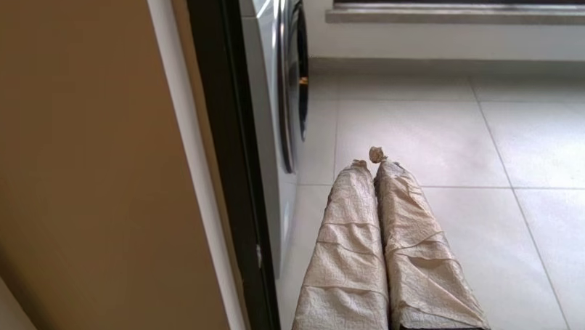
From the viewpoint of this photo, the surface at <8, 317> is 58.6 centimeters away.
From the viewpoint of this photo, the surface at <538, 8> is 197.5 centimeters away.
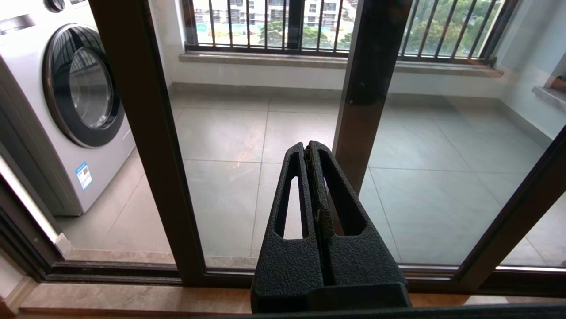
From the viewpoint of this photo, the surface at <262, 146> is 65.7 centimeters away.
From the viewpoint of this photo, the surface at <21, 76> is 87.2 centimeters away.
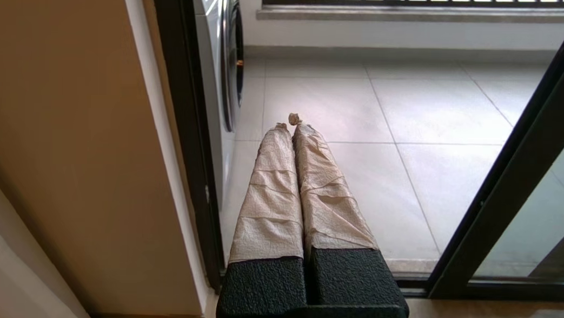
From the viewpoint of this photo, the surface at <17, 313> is 56.5 centimeters away.
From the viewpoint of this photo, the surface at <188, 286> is 78.6 centimeters away.
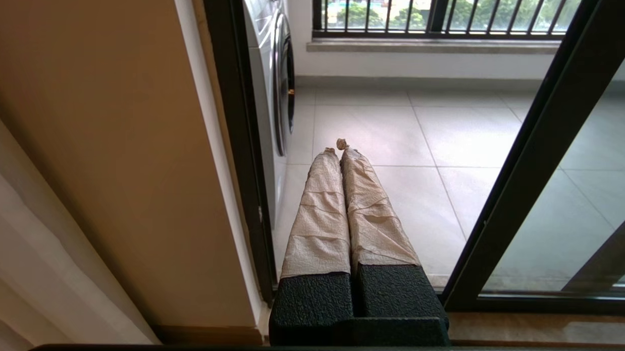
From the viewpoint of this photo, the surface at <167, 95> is 43.1 centimeters away.
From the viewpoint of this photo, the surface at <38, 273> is 48.9 centimeters away.
